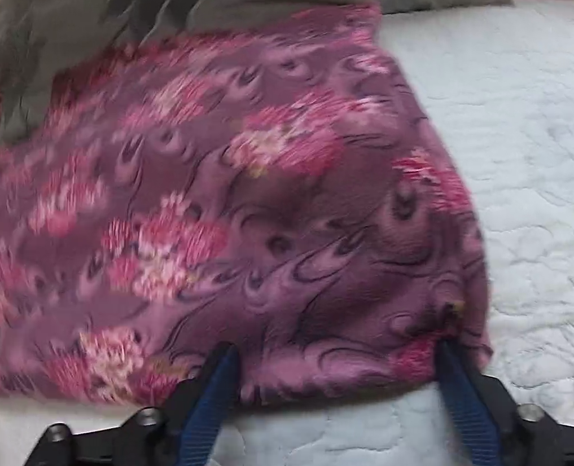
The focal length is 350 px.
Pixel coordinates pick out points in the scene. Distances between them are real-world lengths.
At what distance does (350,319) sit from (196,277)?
2.48 inches

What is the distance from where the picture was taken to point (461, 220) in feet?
0.35

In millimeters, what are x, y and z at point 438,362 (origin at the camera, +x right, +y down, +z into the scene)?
(48, 42, 99)

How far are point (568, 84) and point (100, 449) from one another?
0.28 meters

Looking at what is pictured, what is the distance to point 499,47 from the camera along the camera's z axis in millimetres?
191

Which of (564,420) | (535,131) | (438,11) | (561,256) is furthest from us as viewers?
(438,11)

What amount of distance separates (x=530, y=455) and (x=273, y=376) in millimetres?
85

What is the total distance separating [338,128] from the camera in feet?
0.43

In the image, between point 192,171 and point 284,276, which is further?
point 192,171

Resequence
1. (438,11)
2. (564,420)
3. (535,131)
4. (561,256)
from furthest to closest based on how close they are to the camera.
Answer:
(438,11) → (535,131) → (561,256) → (564,420)

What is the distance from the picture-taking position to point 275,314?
0.12m

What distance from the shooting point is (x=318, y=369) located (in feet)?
0.36

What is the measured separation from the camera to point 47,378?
0.432 ft

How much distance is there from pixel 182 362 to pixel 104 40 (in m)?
0.33

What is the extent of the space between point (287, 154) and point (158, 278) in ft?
0.24

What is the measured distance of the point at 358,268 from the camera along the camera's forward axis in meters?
0.11

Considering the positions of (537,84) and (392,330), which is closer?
(392,330)

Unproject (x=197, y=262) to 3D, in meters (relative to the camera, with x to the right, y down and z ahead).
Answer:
(-0.037, 0.011, 0.138)

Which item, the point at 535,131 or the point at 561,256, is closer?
the point at 561,256

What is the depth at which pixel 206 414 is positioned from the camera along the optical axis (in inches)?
3.35

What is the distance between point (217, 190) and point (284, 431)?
0.10 m

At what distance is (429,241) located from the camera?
10.8 centimetres

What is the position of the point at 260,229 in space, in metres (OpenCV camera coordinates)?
(-0.010, -0.001, 0.135)
